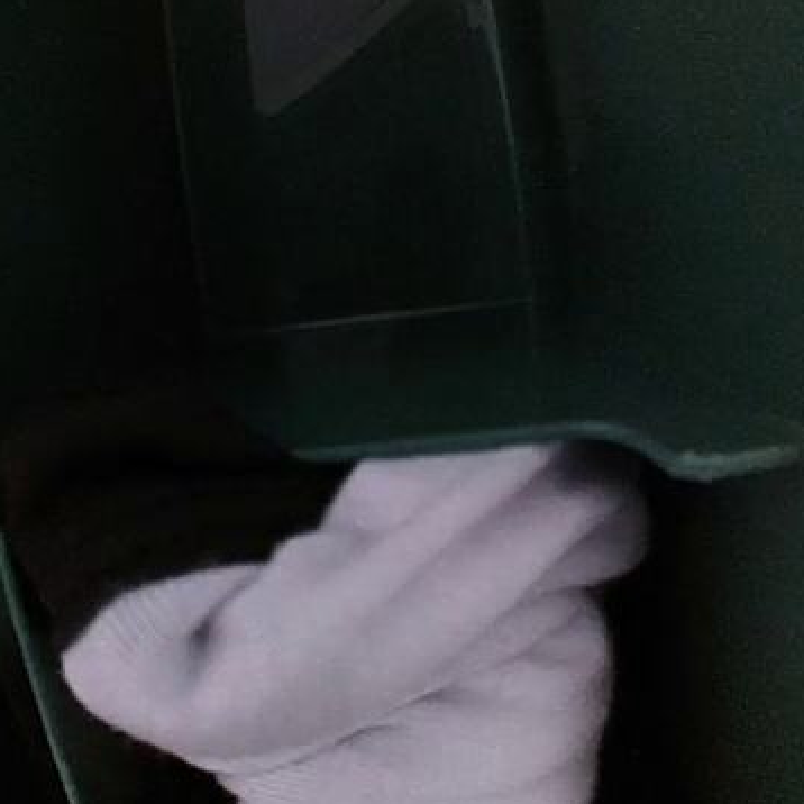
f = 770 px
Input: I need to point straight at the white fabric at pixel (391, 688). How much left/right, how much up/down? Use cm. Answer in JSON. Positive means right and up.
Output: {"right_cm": -0.2, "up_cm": 4.3}
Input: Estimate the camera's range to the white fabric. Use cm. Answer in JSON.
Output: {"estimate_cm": 5.2}
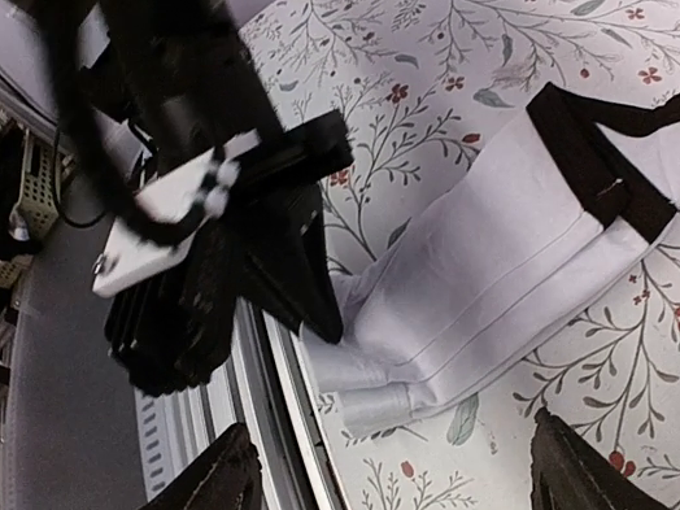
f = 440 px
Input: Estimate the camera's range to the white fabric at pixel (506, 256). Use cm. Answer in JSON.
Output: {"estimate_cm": 20.1}
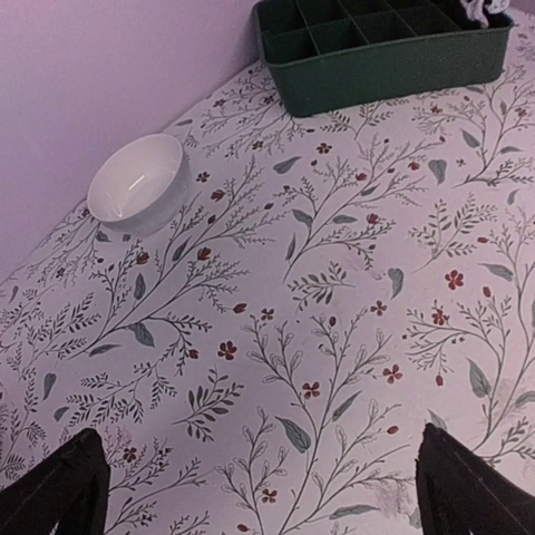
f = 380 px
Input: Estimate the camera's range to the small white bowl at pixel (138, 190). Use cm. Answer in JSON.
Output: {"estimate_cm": 41.2}
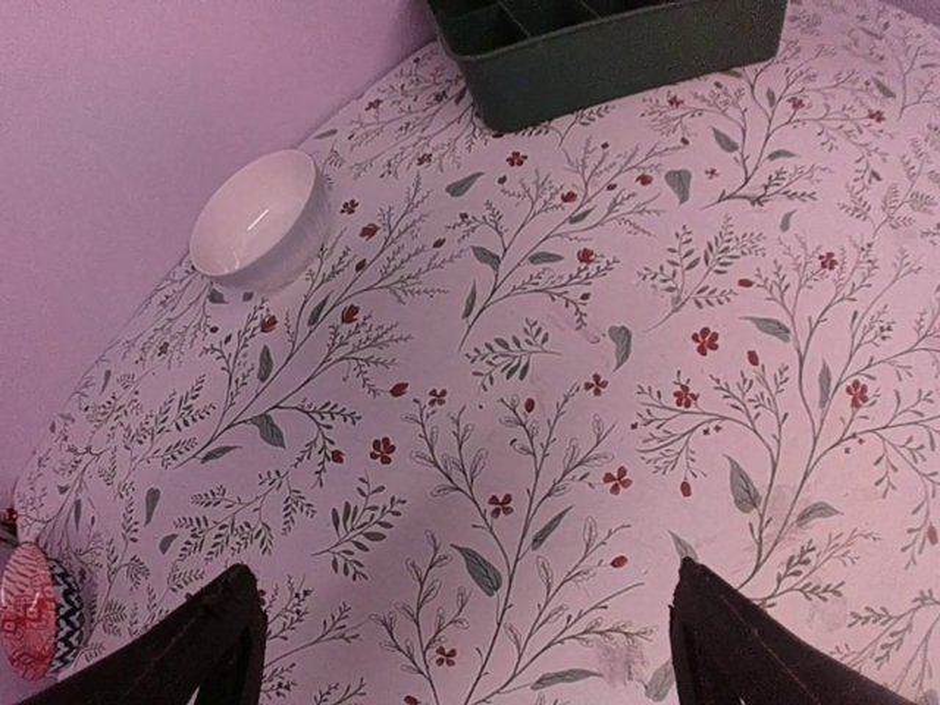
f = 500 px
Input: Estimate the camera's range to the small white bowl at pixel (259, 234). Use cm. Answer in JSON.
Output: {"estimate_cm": 38.1}
